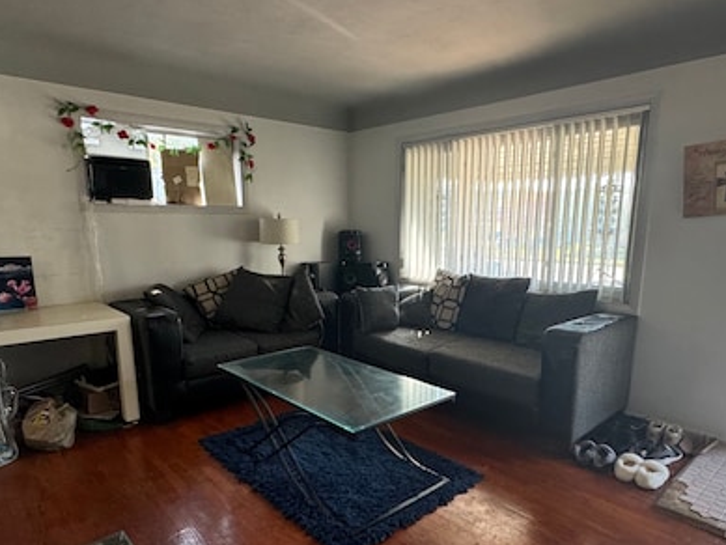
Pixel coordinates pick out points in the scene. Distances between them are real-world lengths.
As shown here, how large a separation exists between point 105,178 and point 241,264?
1.20 m

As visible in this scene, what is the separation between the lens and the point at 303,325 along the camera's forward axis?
3.69 metres

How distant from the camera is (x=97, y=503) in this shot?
211cm

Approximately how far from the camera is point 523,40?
2961mm

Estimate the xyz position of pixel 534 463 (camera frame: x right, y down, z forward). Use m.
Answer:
(0.95, 1.06, 2.45)

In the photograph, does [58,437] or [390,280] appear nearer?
[58,437]

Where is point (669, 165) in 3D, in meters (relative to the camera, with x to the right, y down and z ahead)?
(1.80, -0.61, 2.79)

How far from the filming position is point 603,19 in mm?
2636

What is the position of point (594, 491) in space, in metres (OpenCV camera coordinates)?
(1.15, 1.09, 2.18)

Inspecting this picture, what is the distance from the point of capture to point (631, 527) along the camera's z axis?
189cm

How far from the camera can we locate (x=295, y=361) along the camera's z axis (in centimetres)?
281

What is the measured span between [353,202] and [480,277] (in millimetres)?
1778

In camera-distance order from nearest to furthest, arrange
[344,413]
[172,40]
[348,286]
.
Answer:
[344,413] → [172,40] → [348,286]

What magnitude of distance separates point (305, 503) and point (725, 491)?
6.57 feet

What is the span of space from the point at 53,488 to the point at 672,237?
11.8 feet

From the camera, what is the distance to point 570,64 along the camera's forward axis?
10.5 ft

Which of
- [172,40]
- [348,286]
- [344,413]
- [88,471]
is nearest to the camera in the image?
[344,413]

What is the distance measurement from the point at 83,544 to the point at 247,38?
2790 mm

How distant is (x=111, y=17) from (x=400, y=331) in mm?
2606

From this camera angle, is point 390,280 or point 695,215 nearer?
point 695,215

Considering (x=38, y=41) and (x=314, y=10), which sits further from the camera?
(x=38, y=41)

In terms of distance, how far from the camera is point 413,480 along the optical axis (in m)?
2.24

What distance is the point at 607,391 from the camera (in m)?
2.72
